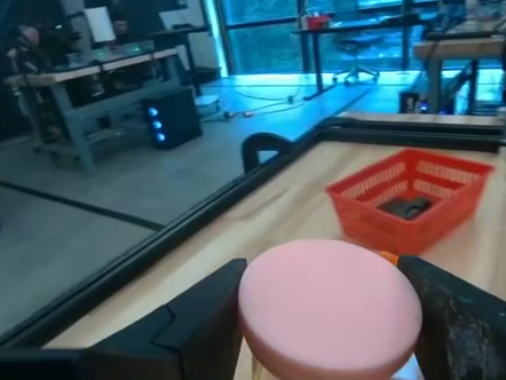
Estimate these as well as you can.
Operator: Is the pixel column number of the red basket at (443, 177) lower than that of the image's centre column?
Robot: No.
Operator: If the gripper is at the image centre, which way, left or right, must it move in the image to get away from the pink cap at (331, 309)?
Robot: Left.
